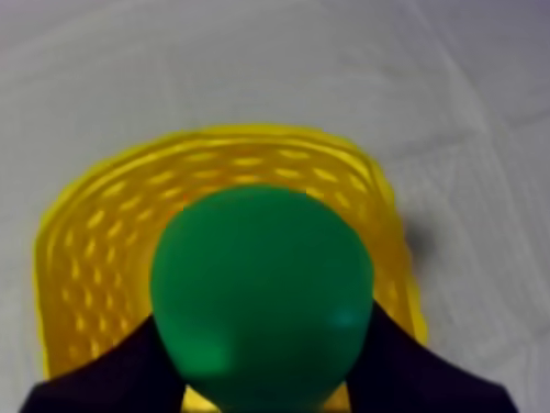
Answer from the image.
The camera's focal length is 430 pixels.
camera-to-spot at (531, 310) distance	0.278m.
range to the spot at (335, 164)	0.205m.
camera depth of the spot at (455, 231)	0.294m.
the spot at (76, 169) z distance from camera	0.300m.
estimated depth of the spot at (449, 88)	0.329m.
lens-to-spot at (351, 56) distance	0.336m.
